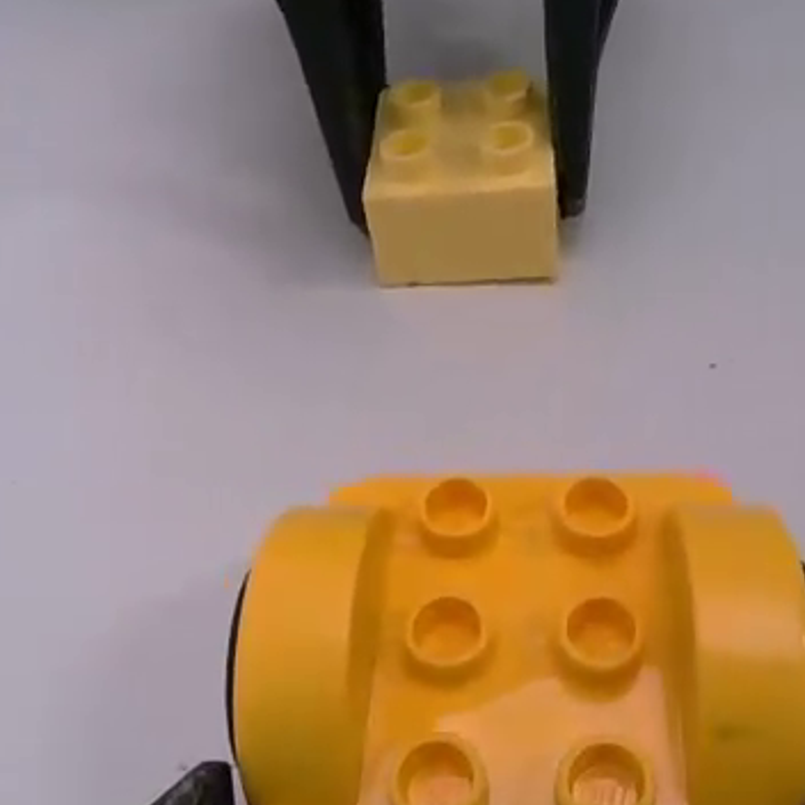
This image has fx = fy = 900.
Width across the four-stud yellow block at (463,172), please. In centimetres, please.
3.2
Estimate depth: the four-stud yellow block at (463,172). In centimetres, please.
14.9
